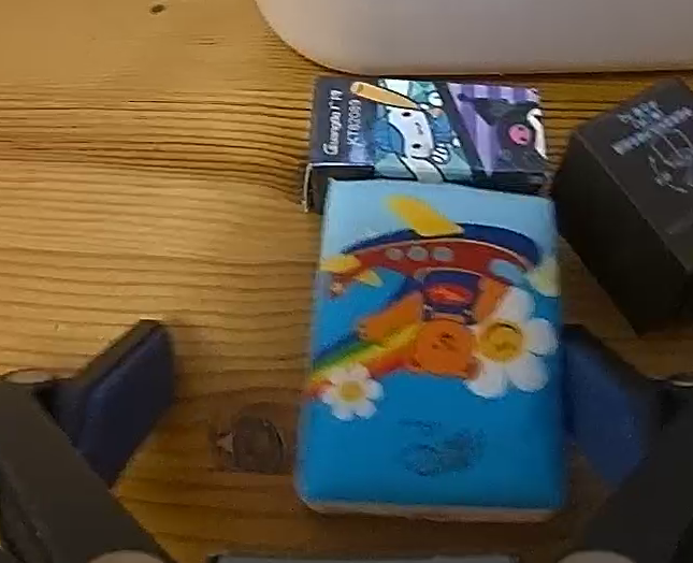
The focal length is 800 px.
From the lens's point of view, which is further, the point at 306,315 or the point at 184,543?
the point at 306,315

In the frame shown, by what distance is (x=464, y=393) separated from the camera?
0.463ft

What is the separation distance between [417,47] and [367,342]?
0.238 ft

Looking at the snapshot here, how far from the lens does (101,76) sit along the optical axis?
0.201m

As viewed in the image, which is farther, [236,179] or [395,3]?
[236,179]

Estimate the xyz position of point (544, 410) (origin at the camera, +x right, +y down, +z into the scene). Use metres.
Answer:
(0.035, 0.024, 0.140)

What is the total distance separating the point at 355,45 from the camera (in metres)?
0.178

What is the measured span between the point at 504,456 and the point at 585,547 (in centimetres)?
6.8

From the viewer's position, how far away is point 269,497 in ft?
0.507

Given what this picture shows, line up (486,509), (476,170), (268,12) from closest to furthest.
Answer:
(486,509), (476,170), (268,12)

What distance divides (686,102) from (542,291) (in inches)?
2.11

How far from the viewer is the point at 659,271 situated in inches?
5.80

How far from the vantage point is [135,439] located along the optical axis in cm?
13.0

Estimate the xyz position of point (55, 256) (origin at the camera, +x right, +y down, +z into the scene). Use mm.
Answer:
(-67, -4, 178)

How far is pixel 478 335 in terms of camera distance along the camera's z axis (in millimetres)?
145

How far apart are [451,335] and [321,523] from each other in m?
0.045

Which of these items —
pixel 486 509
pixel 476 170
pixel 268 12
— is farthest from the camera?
pixel 268 12

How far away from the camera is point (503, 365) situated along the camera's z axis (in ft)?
0.468

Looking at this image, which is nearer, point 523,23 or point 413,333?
point 413,333

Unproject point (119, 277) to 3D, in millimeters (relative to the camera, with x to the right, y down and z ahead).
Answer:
(-51, 0, 176)

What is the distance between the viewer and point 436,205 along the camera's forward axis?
15.7cm

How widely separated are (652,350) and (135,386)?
10.7 cm

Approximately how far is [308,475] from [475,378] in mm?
34
